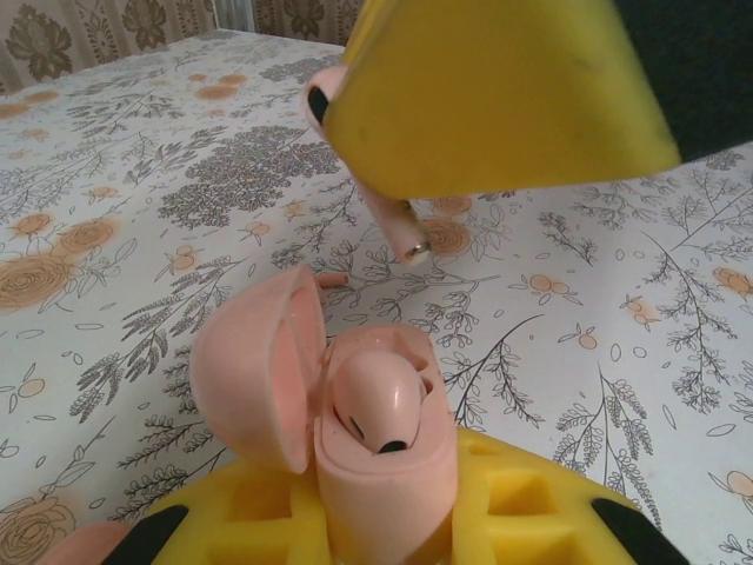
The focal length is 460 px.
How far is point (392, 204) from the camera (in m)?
0.07
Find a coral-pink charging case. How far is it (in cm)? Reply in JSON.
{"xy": [265, 365], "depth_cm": 5.6}
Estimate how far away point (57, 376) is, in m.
0.19
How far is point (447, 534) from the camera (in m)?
0.06
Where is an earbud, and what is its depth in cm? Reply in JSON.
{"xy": [378, 387], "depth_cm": 6.2}
